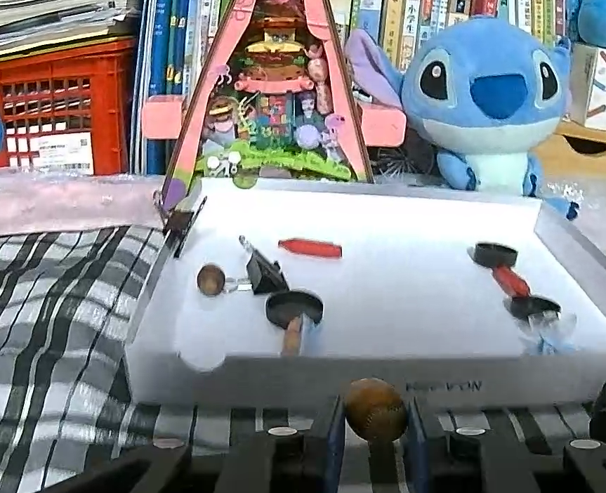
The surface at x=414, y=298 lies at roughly 32.8 cm from the camera.
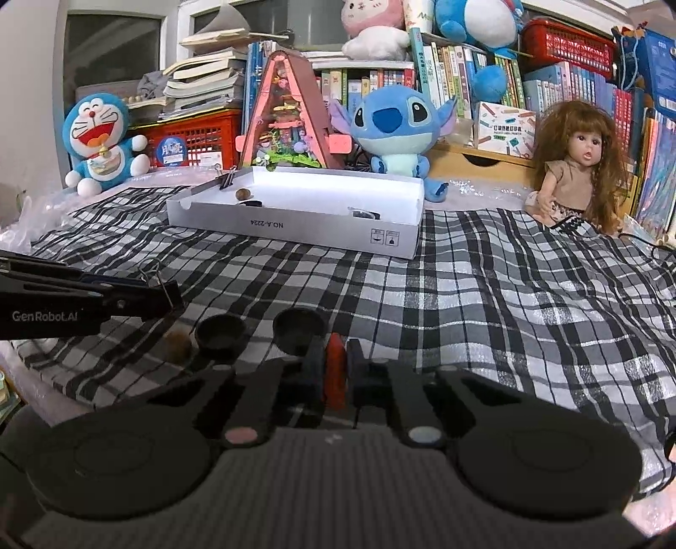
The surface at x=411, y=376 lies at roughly 8.3 cm from the camera.
